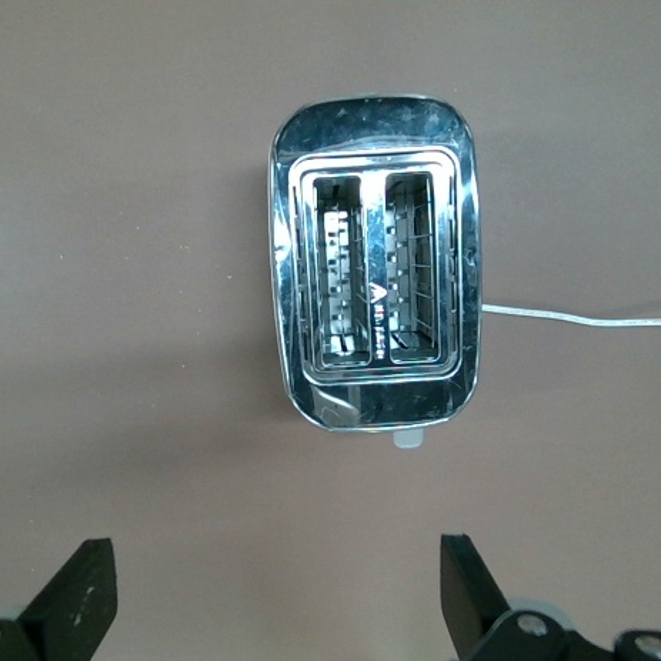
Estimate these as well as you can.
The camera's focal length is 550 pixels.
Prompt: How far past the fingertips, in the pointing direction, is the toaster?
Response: Approx. 25.9 cm

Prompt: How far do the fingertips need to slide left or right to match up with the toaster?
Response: Right 5.8 cm

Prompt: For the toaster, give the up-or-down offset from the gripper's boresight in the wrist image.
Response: Up 9.0 cm

